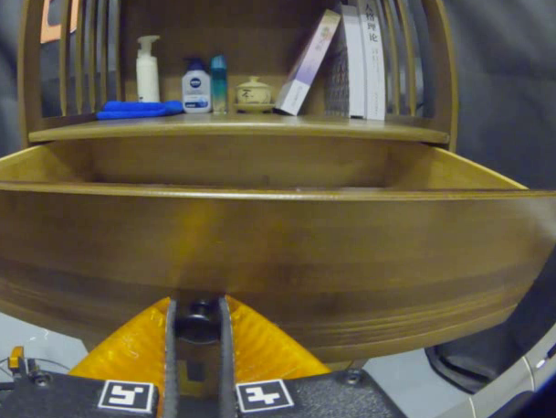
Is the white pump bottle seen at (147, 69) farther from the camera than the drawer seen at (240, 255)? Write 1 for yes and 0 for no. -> 1
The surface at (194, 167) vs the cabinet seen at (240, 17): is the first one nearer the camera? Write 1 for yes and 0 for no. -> 1
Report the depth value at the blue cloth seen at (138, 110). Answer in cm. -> 45.7
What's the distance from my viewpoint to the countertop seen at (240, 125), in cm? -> 30.0
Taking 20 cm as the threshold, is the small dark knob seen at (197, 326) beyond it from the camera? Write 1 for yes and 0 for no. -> 0
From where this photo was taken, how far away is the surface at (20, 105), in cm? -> 24.5
